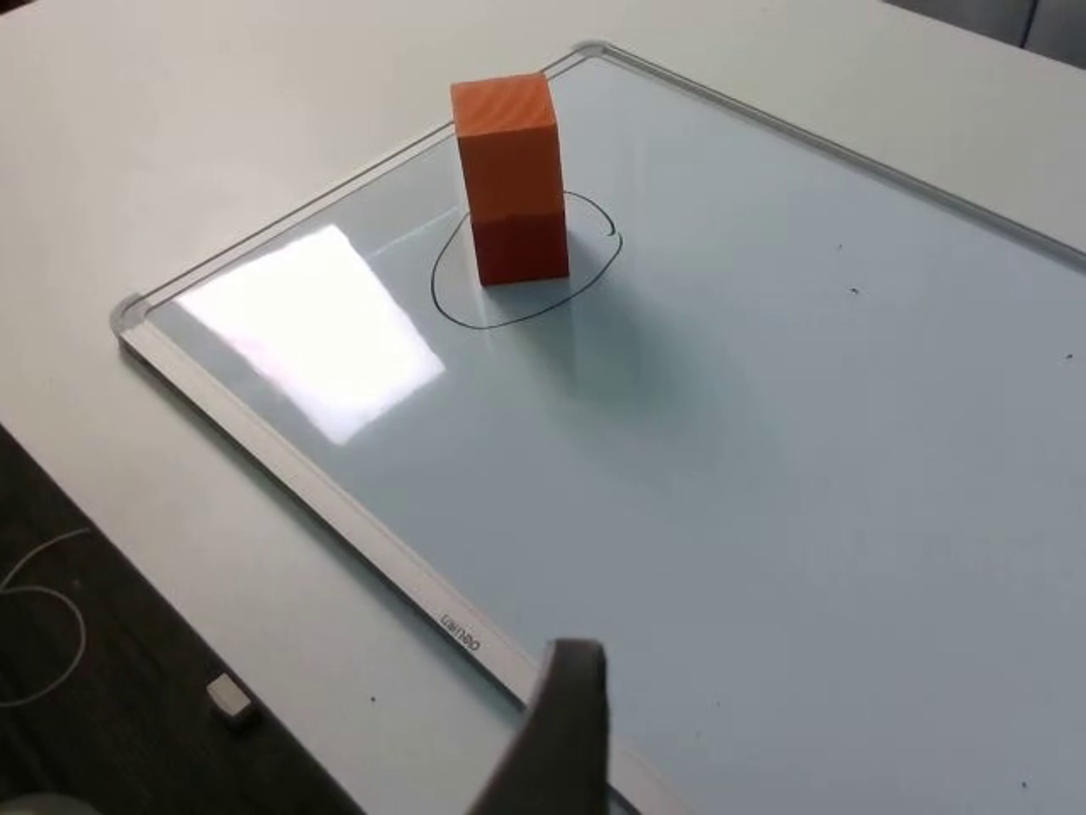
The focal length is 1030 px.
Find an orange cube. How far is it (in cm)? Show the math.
Pixel: (508, 145)
Endpoints: (499, 79), (527, 281)
Size in pixels = √((527 - 499)² + (281 - 79)²) = 204 px
True size ≈ 10.6 cm
Distance from the camera = focal length × true size / size in pixels = 1030 × 10.6 / 204 = 53.5 cm
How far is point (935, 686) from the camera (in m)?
0.400
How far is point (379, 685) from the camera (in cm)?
41.3
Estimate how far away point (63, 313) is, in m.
0.582
